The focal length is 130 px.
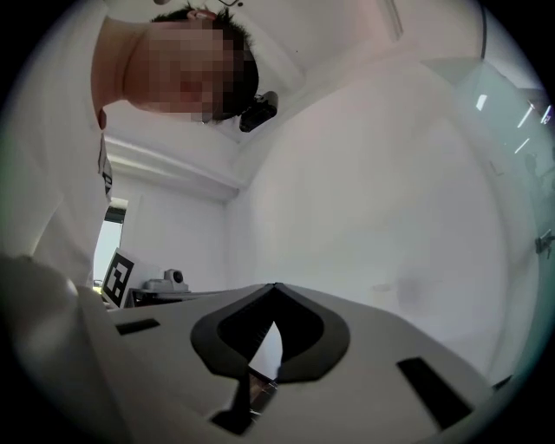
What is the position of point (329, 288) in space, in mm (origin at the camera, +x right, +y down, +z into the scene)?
(297, 398, 692)

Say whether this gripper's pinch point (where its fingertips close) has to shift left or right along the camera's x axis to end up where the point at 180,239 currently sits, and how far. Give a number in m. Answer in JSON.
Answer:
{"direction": "left", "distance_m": 1.033}

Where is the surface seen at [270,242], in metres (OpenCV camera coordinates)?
(-0.067, 0.176, 1.043)

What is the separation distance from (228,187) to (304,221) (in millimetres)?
986

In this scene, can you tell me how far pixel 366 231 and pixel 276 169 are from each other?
0.870 metres

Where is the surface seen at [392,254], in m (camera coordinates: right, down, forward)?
(0.557, 0.166, 0.511)

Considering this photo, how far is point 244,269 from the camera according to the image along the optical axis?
1.216m

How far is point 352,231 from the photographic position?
659 millimetres

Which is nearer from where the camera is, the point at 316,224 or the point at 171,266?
the point at 316,224

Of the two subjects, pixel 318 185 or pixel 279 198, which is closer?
pixel 318 185

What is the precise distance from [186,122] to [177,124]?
14.0 centimetres

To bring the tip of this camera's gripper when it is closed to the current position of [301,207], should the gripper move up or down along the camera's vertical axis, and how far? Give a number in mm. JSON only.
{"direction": "up", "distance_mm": 143}

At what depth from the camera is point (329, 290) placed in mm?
688

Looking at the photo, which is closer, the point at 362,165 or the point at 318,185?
the point at 362,165

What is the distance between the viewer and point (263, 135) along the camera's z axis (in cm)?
141.0

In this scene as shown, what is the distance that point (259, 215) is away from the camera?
1164 mm

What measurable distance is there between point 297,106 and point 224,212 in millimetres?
1517

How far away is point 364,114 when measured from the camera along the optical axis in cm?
64.6

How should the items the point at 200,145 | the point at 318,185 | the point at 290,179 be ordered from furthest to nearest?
the point at 200,145
the point at 290,179
the point at 318,185

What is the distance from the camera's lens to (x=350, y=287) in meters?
0.614

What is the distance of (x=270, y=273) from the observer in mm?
992

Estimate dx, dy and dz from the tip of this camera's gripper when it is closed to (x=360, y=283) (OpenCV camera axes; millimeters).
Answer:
(438, 277, 480)

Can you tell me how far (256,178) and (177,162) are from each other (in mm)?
750

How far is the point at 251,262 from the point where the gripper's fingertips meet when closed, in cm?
112.7

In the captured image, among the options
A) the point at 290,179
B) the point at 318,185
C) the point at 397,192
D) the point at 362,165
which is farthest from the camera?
the point at 290,179

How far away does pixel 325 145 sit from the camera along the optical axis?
82.8 cm

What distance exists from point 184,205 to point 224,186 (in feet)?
1.668
